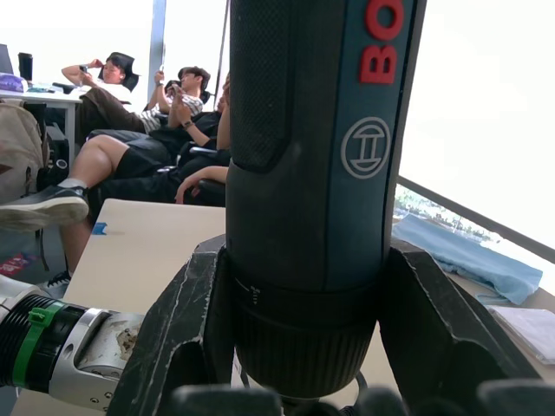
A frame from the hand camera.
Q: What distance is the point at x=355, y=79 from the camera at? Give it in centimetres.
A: 5.9 centimetres.
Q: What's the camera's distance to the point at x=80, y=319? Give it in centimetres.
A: 23.3 centimetres.
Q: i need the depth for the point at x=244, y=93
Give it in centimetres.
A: 6.5 centimetres.
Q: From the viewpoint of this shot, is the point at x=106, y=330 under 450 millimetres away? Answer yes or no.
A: Yes.
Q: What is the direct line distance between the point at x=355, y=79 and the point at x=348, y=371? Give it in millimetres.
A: 69 millimetres.
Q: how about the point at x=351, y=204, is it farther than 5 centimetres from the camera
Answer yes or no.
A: Yes.
